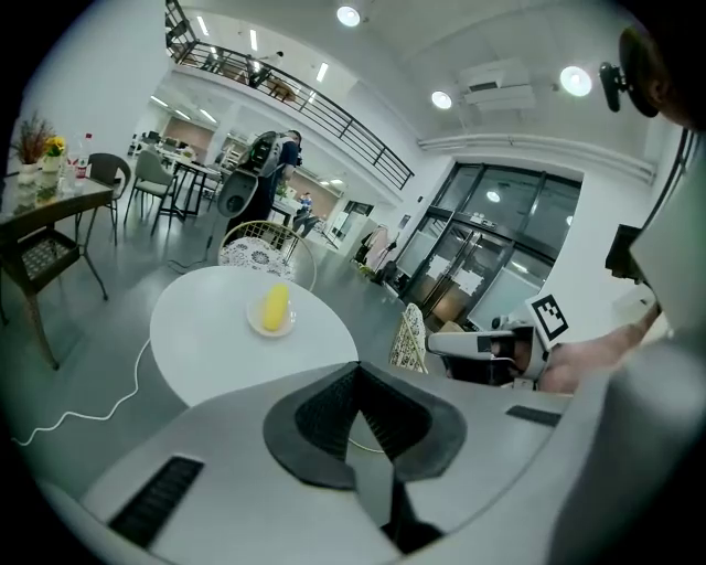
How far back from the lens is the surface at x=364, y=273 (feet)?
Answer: 15.5
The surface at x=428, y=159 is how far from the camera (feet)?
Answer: 15.2
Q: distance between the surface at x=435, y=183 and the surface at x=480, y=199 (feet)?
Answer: 4.7
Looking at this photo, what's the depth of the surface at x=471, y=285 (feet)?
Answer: 10.2
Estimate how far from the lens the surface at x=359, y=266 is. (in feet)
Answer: 16.1
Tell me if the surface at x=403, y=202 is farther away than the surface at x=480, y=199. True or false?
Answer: True
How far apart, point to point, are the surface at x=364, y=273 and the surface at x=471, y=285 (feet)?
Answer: 9.0
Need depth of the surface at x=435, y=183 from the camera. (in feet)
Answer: 13.9
